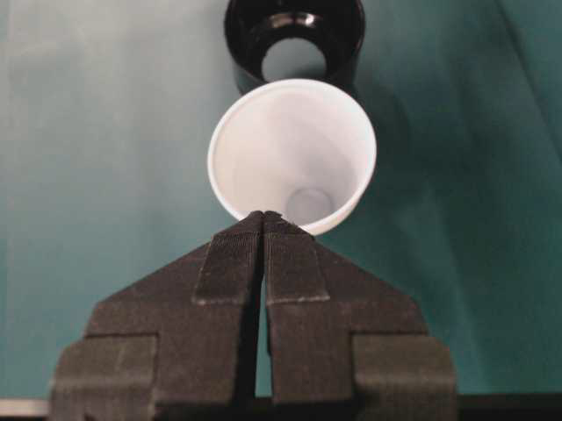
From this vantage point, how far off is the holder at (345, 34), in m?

around 0.353 m

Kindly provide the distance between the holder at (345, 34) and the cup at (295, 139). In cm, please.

around 8.6 cm

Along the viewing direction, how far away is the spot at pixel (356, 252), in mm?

around 325 mm

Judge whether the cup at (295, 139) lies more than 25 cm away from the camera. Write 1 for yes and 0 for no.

1

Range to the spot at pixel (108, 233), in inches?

around 14.0 in

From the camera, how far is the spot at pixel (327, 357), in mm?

around 79 mm

